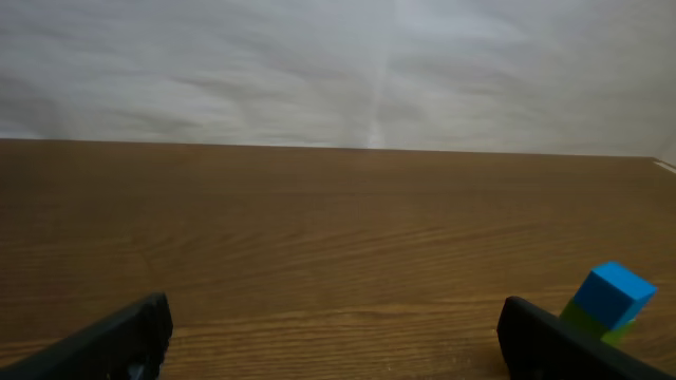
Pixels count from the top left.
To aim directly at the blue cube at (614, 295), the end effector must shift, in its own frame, down.
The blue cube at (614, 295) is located 233 millimetres from the end effector's fingertips.
